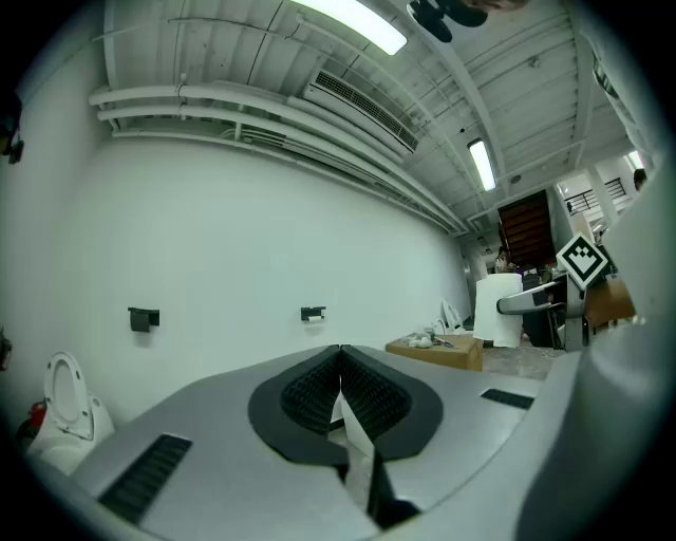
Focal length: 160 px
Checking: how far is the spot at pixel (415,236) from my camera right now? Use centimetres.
The depth is 248.6 cm.
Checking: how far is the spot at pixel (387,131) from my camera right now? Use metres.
I'd estimate 1.257 m.
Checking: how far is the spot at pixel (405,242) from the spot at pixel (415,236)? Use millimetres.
roughly 422 mm
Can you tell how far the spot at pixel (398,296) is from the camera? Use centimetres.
Looks like 190.4 cm.
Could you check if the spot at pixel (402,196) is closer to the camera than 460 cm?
yes
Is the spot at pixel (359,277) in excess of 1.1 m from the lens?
yes
